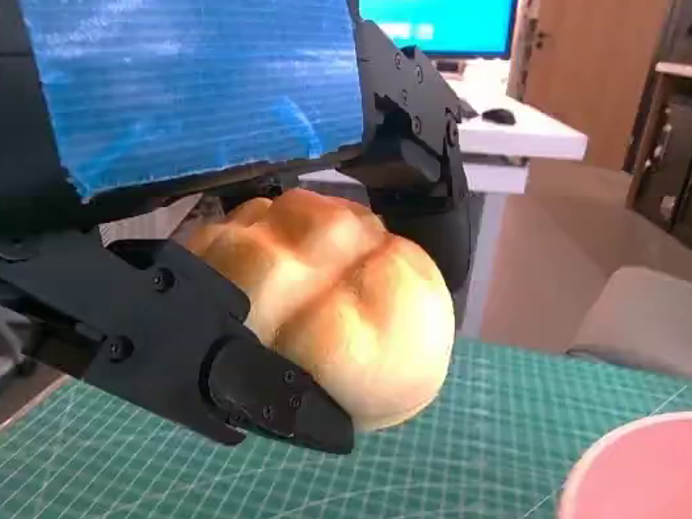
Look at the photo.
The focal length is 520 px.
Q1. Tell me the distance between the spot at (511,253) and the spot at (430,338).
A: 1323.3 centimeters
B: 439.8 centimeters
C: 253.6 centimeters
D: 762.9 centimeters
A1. C

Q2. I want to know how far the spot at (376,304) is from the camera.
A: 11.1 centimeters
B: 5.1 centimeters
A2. A

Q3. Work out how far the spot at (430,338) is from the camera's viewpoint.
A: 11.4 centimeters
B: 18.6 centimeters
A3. A

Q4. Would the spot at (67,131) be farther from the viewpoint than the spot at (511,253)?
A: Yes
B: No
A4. B

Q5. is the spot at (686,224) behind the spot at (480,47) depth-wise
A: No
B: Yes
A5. B

